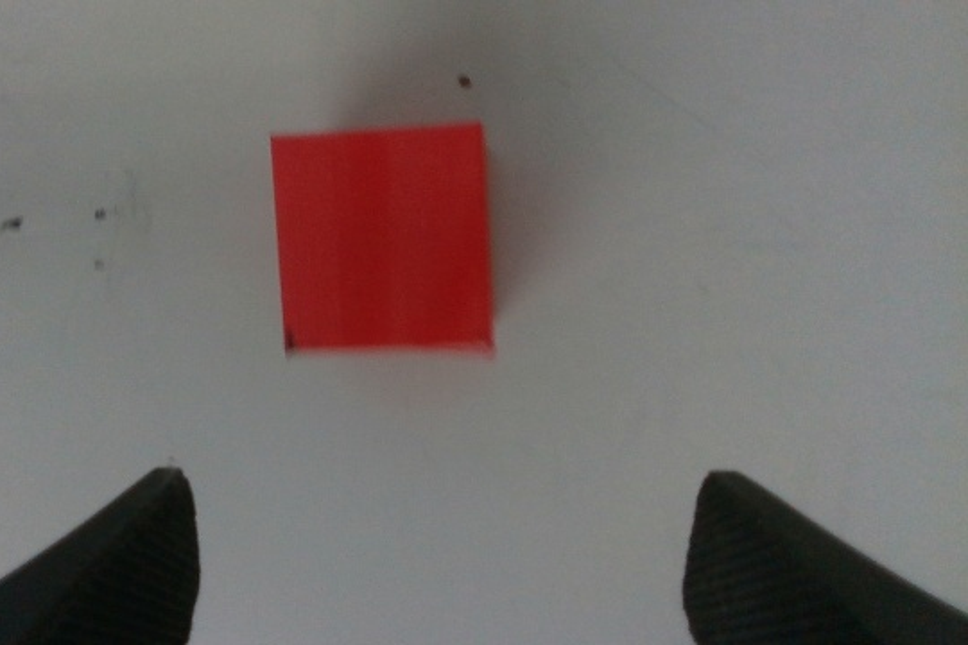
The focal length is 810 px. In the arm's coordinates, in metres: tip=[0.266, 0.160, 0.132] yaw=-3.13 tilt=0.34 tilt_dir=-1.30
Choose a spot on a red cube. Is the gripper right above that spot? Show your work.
Red cube: at (382, 239)
Spot straight below the gripper: (453, 423)
Gap right in the image ≈ -0.014 m
Gap up in the image ≈ 0.051 m
Image right, in the arm's axes = (cos(yaw), sin(yaw)) = (cos(-3.13), sin(-3.13)) = (-1.000, -0.012)
Image up, in the arm's axes = (-sin(yaw), cos(yaw)) = (0.012, -1.000)
Move = gap right × image right + gap up × image up = -0.014 × (-1.000, -0.012) + 0.051 × (0.012, -1.000) = (0.015, -0.051) m
New position = tip + move = (0.266, 0.160) + (0.015, -0.051) = (0.281, 0.109) m
Distance to move = √(0.015² + (-0.051)²) = 0.053 m
Lined up (within 0.02 m)? 0.053 ≥ 0.02, so no
